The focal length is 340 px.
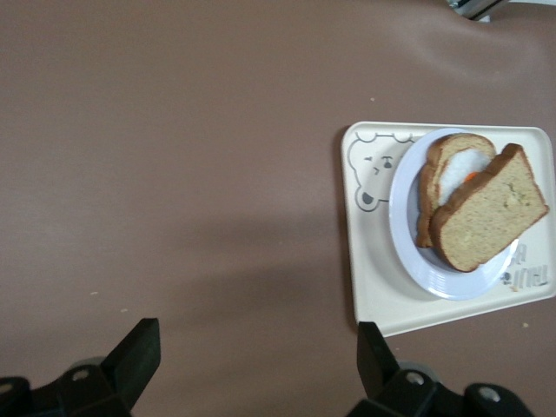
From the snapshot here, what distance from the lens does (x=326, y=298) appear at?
0.402 m

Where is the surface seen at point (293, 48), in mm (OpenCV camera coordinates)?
(15, -198, 404)

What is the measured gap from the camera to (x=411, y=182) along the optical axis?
1.412 feet

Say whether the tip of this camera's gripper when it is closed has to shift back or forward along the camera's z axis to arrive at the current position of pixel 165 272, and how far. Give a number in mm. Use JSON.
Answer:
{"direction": "forward", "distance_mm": 178}

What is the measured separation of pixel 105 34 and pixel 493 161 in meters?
0.455

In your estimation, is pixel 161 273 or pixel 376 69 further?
pixel 376 69

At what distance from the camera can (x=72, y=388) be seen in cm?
9.8

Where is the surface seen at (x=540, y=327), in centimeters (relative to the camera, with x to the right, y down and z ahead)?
(40.5, 18.0, 52.1)

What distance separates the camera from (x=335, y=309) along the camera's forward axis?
40.5 centimetres

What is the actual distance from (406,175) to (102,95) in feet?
1.163

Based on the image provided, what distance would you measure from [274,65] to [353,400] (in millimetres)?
412

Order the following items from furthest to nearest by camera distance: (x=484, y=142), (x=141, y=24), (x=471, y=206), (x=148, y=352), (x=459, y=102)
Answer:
(x=459, y=102) → (x=484, y=142) → (x=471, y=206) → (x=141, y=24) → (x=148, y=352)

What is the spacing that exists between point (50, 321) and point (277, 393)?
241 millimetres

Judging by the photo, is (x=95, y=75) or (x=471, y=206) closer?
(x=95, y=75)

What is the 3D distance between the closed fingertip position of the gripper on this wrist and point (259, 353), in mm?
227

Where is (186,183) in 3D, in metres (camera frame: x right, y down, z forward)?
(-0.099, -0.030, 0.354)

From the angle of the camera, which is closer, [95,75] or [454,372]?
[95,75]

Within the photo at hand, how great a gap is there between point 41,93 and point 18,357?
24.2 cm

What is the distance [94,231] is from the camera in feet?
1.059

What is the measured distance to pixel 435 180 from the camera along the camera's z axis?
417 millimetres

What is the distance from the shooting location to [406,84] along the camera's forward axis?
1.505 feet

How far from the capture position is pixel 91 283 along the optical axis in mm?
319

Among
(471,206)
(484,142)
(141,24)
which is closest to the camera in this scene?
(141,24)

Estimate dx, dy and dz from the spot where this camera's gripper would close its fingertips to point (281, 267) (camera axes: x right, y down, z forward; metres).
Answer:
(0.011, 0.000, 0.220)

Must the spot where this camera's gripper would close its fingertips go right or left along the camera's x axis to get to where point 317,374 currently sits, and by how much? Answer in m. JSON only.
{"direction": "right", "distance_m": 0.053}

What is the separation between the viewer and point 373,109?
0.440m

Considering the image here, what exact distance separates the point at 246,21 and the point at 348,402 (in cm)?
46.7
